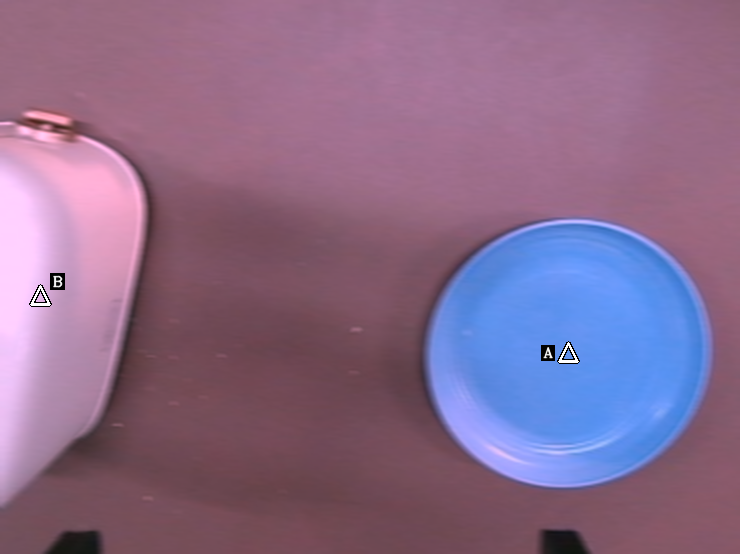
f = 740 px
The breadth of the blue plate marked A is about 0.200 m.
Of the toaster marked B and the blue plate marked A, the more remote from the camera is the blue plate.
